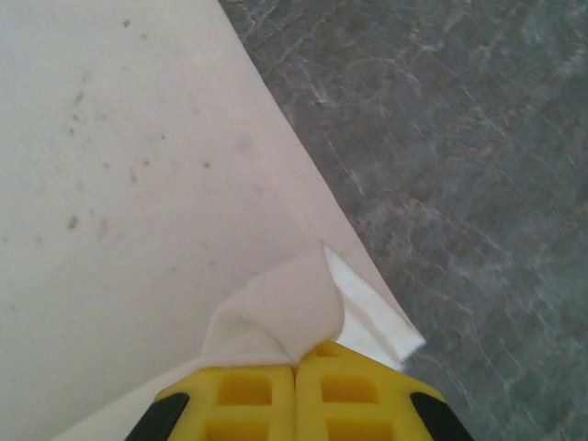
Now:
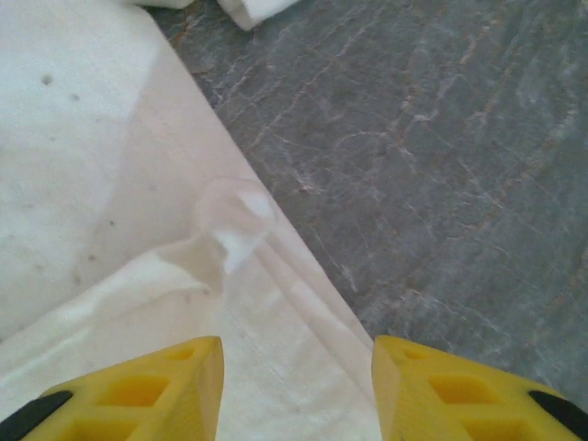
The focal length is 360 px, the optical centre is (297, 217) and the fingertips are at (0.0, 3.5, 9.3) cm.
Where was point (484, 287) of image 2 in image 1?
[486, 206]
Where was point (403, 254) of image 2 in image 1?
[407, 167]
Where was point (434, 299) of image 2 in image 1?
[435, 211]
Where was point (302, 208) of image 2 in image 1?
[318, 118]
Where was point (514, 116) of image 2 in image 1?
[519, 52]
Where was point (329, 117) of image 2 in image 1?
[344, 43]
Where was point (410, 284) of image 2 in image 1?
[413, 194]
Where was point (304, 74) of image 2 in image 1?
[323, 7]
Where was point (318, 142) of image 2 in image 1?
[333, 64]
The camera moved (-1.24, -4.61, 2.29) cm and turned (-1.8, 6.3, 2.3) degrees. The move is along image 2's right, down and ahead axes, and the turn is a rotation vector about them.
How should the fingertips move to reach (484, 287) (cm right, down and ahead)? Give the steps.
In image 1: (486, 206)
Lens distortion: small
Corrected for the turn = (486, 206) rotated by (1.8, -6.3, -2.3) degrees = (438, 189)
Parallax in y = 189 - 287 = -98 px
Pixels from centre = 189 - 217 = -28 px
Depth = (focal length × move down - pixels from centre × move ahead) / parallax = (360 × (-4.61) - (-28) × 2.29) / (-98) = (-1659.6 - (-64.12)) / (-98) = -1595.48 / (-98) = 16.3 cm
Right of the camera = (x - centre x) × depth / focal length = (484 - 297) × 16.3 / 360 = 8.5 cm
Down from the camera = (y - centre y) × depth / focal length = (287 - 217) × 16.3 / 360 = 3.2 cm
Offset = (right, down, depth) - fingertips = (8.5, 3.2, 16.3) - (0.0, 3.5, 9.3) = (8.5, -0.3, 7.0) cm
Would the fingertips close on that exact spot? no
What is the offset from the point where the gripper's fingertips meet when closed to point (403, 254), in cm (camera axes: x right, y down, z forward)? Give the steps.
In image 1: (407, 167)
Lens distortion: small
Corrected for the turn = (407, 167) rotated by (1.8, -6.3, -2.3) degrees = (363, 153)
Parallax in y = 153 - 254 = -101 px
Pixels from centre = 153 - 217 = -64 px
Depth = (focal length × move down - pixels from centre × move ahead) / parallax = (360 × (-4.61) - (-64) × 2.29) / (-101) = (-1659.6 - (-146.56)) / (-101) = -1513.04 / (-101) = 15.0 cm
Right of the camera = (x - centre x) × depth / focal length = (403 - 297) × 15.0 / 360 = 4.4 cm
Down from the camera = (y - centre y) × depth / focal length = (254 - 217) × 15.0 / 360 = 1.5 cm
Offset = (right, down, depth) - fingertips = (4.4, 1.5, 15.0) - (0.0, 3.5, 9.3) = (4.4, -2.0, 5.7) cm
Would the fingertips close on that exact spot? no
